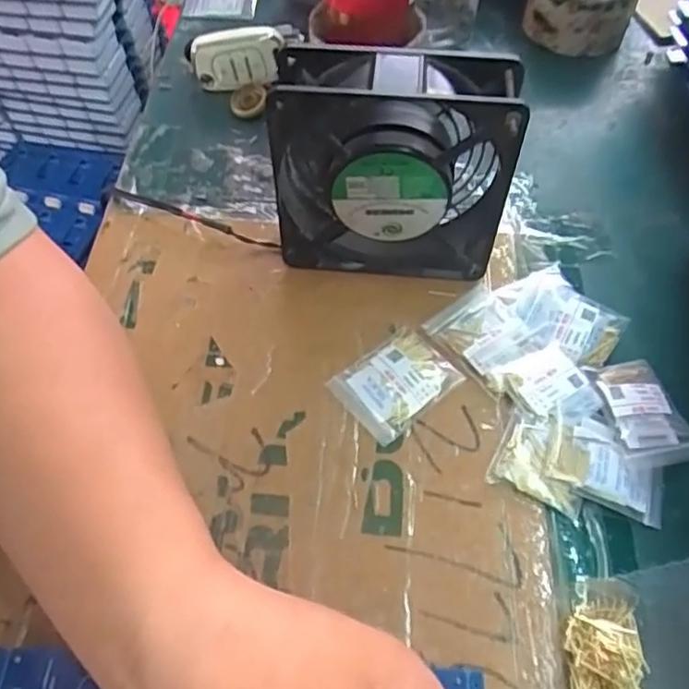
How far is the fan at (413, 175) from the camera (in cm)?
33.8
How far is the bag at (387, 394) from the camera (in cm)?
33.4
